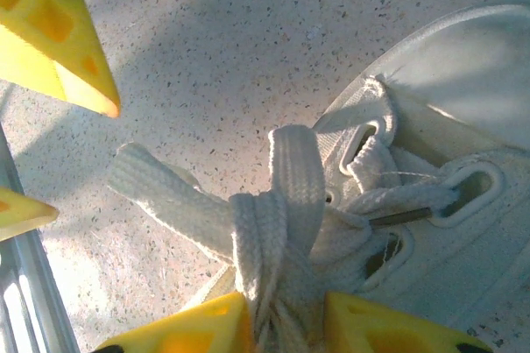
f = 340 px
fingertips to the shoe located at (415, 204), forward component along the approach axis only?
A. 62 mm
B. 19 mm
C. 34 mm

B

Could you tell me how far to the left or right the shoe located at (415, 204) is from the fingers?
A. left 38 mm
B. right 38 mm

B

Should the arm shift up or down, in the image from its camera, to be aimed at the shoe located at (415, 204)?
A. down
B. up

B

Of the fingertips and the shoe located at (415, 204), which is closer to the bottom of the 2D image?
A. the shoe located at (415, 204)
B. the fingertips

B

